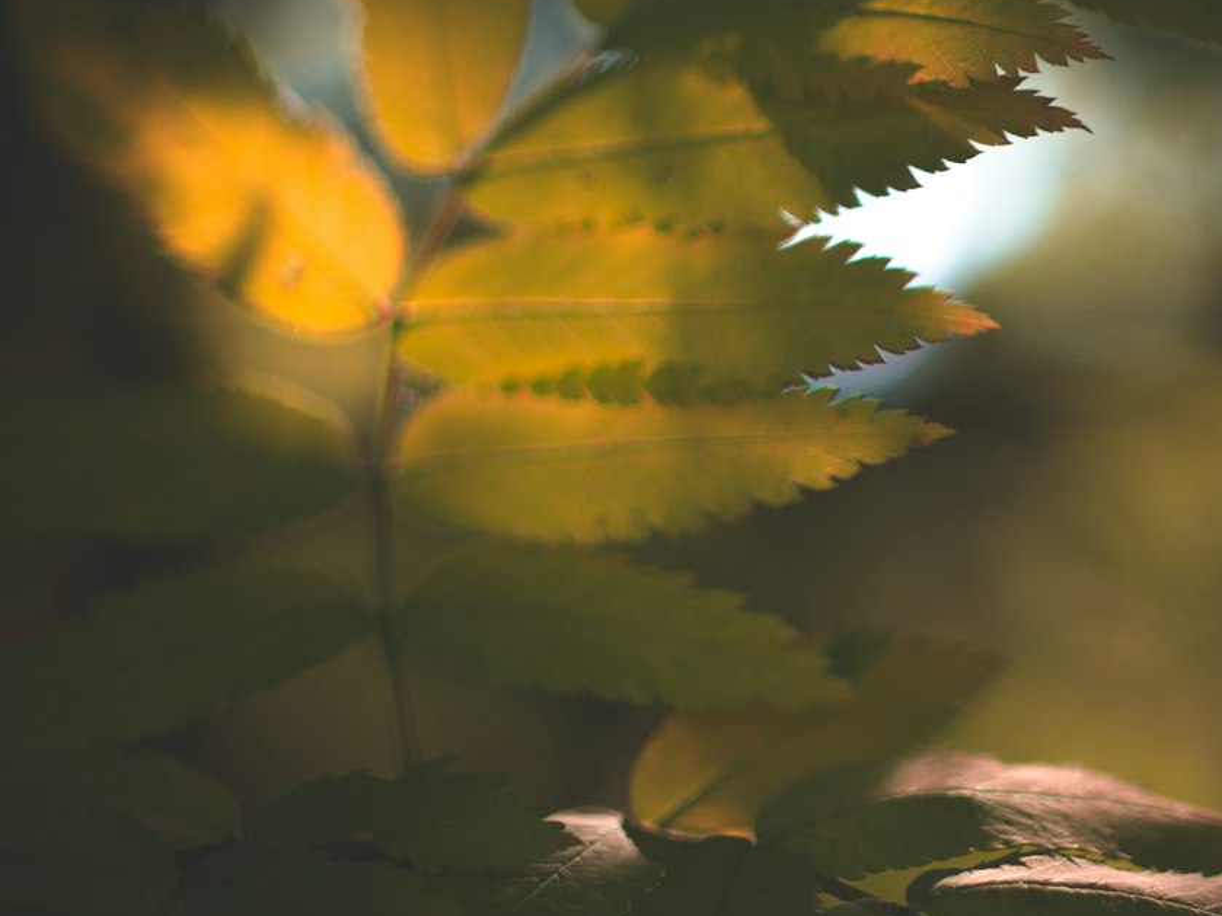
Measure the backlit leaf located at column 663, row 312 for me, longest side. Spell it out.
five centimetres

